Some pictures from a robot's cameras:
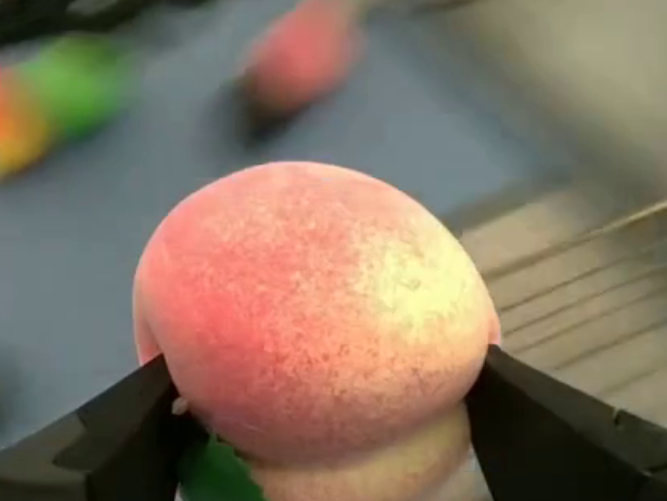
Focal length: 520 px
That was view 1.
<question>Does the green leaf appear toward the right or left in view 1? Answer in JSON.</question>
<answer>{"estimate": "left"}</answer>
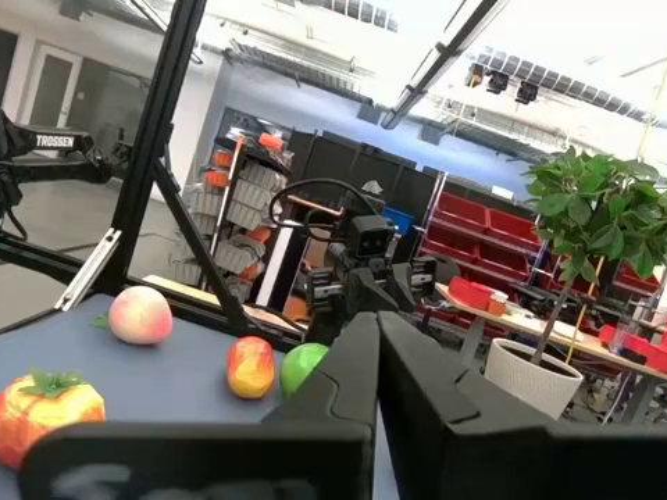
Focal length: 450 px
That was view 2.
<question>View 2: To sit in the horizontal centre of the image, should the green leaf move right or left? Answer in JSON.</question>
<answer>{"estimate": "left"}</answer>
